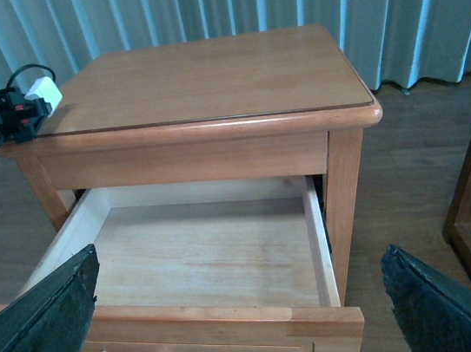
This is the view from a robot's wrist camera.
* **wrist-cam vertical offset from the tool axis to the drawer at (216, 280) (metres; count up as positive):** -0.270
* **fingers to the drawer at (216, 280) forward along the approach axis (metres):** 0.242
